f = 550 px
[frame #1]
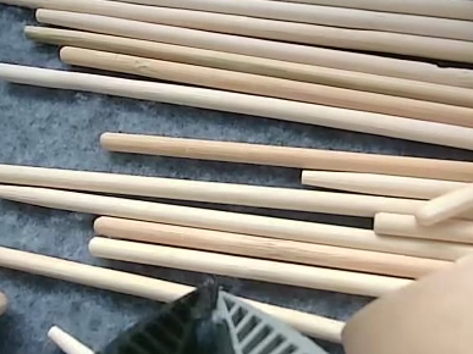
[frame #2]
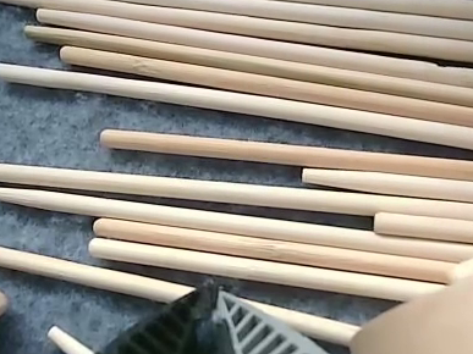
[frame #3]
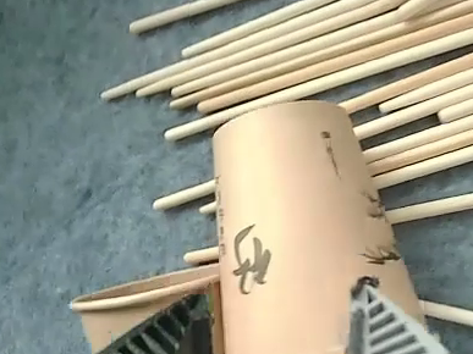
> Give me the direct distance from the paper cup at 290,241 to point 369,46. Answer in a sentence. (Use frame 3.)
From the paper cup at 290,241 to point 369,46 it is 10.2 centimetres.
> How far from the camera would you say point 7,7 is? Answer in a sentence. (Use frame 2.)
Point 7,7 appears at a camera distance of 19.2 centimetres.
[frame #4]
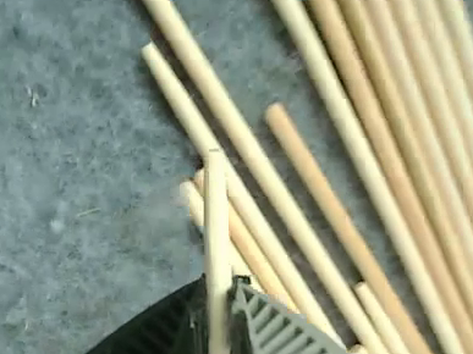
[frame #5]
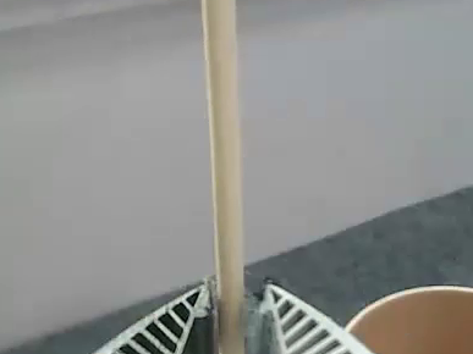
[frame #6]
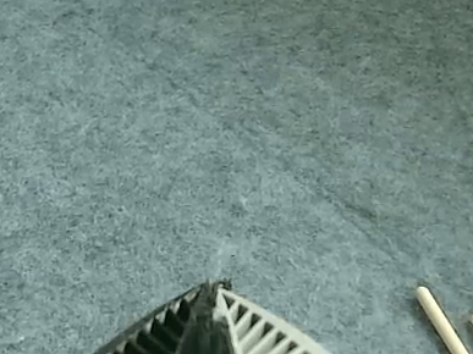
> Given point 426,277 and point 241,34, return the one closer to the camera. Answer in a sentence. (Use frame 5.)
Comparing how far point 426,277 and point 241,34 are from the camera, the nearer is point 241,34.
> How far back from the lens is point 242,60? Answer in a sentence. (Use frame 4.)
The camera is separated from point 242,60 by 15.4 centimetres.
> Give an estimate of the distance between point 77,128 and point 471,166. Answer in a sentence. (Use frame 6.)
A string stretched from point 77,128 to point 471,166 would measure 19.2 centimetres.
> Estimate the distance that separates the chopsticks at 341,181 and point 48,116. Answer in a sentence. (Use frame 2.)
The vector from the chopsticks at 341,181 to point 48,116 has a length of 9.4 centimetres.
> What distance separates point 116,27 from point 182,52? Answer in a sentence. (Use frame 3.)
A straight line from point 116,27 to point 182,52 would be 5.4 centimetres long.
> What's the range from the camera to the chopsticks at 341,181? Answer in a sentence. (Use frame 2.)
The camera is separated from the chopsticks at 341,181 by 15.1 centimetres.
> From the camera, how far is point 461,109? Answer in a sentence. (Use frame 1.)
In camera coordinates, point 461,109 has a depth of 15.2 centimetres.
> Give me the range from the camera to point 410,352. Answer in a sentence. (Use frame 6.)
Point 410,352 has a depth from the camera of 21.9 centimetres.
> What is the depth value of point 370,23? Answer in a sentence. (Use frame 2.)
Point 370,23 sits 16.2 centimetres from the camera.
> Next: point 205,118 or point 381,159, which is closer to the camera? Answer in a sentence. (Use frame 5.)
Out of point 205,118 and point 381,159, closest to the camera is point 205,118.
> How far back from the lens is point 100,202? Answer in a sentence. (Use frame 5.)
By my estimate, point 100,202 is 39.8 centimetres from the camera.
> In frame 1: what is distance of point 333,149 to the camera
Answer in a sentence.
Point 333,149 is at a depth of 15.8 centimetres.
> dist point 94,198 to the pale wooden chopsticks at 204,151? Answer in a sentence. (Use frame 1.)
Measured in 3D, the distance from point 94,198 to the pale wooden chopsticks at 204,151 is 3.6 centimetres.
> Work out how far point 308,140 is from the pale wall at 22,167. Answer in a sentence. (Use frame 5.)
From point 308,140 to the pale wall at 22,167 it is 22.2 centimetres.
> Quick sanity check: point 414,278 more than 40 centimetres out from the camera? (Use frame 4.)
no
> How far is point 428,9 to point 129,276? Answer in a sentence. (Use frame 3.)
The Euclidean distance from point 428,9 to point 129,276 measures 18.7 centimetres.
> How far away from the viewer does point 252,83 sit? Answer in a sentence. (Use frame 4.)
Relative to the camera, point 252,83 sits at a depth of 15.6 centimetres.
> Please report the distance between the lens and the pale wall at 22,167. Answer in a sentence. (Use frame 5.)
The camera is separated from the pale wall at 22,167 by 35.9 centimetres.
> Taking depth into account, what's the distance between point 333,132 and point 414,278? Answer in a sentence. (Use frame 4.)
A straight line from point 333,132 to point 414,278 would be 5.3 centimetres long.
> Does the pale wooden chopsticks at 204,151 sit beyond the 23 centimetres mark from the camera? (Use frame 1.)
no
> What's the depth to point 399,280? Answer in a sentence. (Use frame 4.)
The distance from the camera to point 399,280 is 17.3 centimetres.
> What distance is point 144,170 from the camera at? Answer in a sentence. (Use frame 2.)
From the lens, point 144,170 is about 16.6 centimetres away.
